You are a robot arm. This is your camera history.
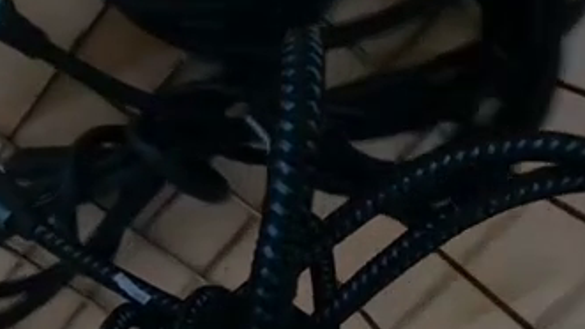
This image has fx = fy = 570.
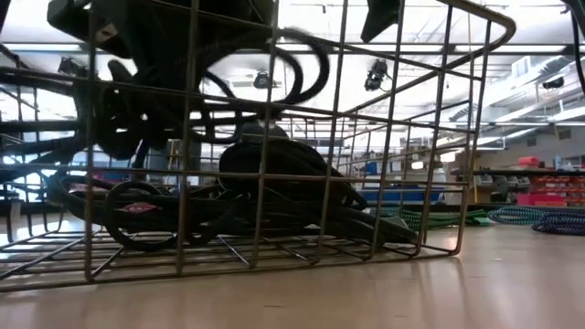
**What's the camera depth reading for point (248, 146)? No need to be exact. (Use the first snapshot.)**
Depth: 16 cm.

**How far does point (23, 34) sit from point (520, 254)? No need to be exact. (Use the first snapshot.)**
It comes to 19 cm.

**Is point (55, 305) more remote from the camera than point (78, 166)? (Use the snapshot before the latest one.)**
yes

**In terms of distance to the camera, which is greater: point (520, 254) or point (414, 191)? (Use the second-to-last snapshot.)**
point (520, 254)

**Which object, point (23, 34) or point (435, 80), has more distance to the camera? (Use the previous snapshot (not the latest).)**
Point (435, 80) is further away.

